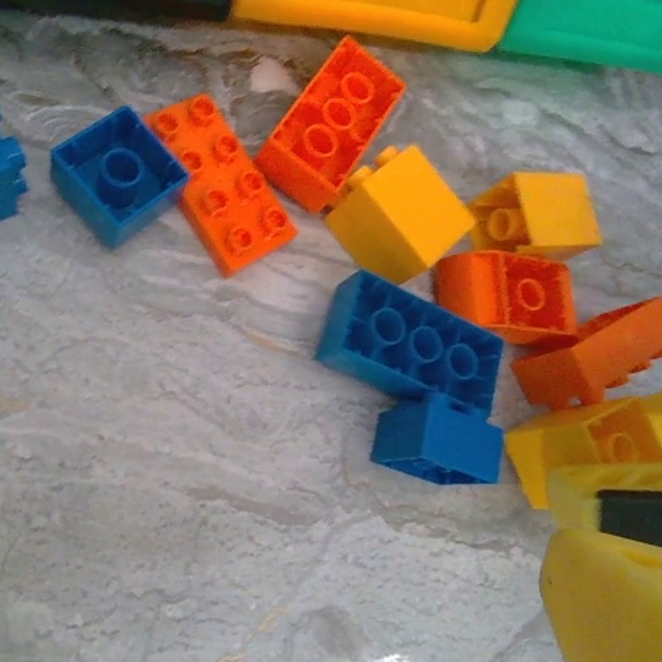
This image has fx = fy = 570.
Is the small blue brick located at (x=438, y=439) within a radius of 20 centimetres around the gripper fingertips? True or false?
True.

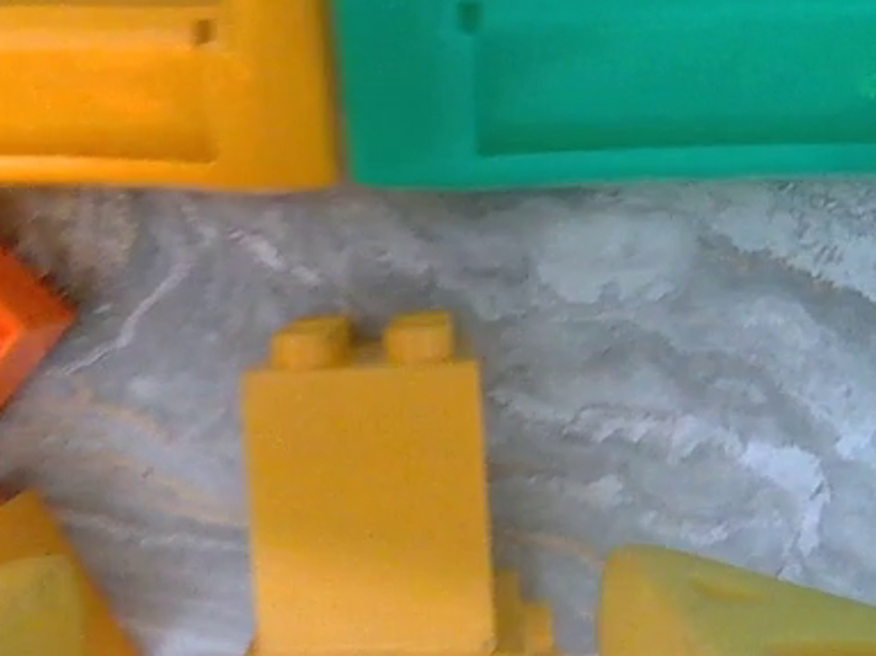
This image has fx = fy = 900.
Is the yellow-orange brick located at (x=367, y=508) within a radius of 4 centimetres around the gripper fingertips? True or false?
True.

